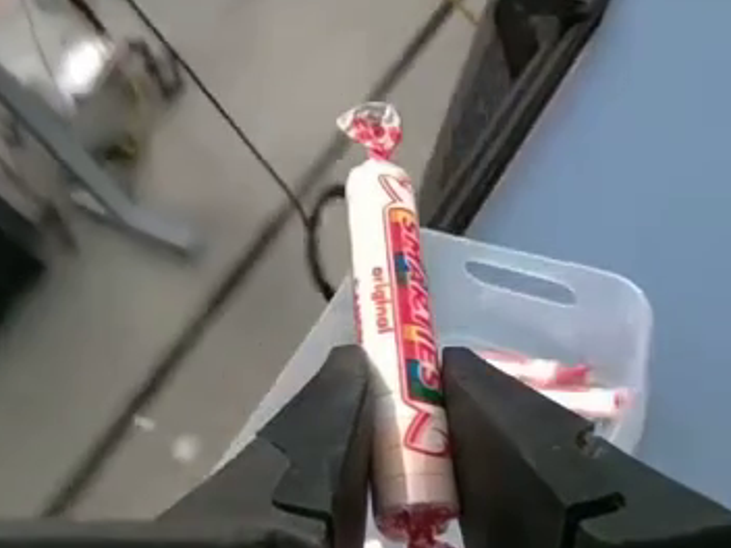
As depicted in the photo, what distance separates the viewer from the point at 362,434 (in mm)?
83

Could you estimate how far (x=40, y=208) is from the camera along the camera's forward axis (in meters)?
2.500

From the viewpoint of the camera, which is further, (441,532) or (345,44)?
(345,44)

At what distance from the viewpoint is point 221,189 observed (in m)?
2.179

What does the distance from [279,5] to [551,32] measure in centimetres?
261.3

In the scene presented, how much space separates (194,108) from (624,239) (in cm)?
245.2

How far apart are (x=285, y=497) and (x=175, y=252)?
2096 mm

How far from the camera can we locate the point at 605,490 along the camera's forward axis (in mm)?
63

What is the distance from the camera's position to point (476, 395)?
8.6 cm

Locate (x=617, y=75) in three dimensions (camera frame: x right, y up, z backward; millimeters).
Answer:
(170, 134, -460)

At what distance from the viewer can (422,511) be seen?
91 millimetres

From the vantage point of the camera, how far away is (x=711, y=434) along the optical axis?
29.9 cm

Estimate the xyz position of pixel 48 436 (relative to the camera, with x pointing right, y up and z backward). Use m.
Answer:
(-0.860, -0.442, -1.787)

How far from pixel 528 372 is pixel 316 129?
1.918 meters

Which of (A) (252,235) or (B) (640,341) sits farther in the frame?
(A) (252,235)

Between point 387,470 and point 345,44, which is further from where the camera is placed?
point 345,44

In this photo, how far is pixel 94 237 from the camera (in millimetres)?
2323
